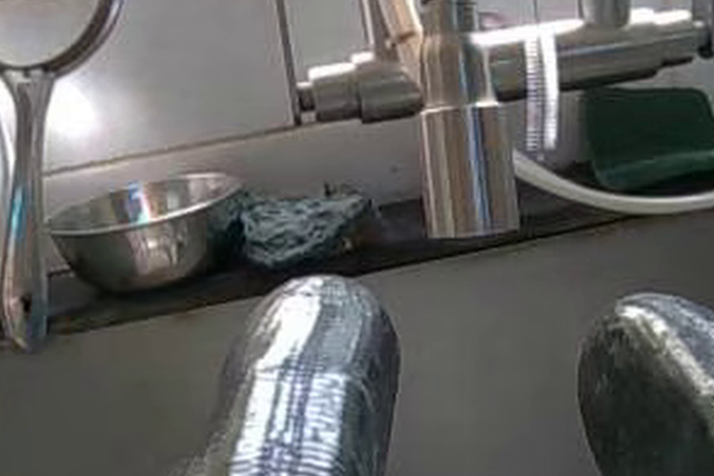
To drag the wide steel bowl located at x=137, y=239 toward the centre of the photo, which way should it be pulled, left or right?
Right

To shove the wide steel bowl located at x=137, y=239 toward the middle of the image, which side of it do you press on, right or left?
Left

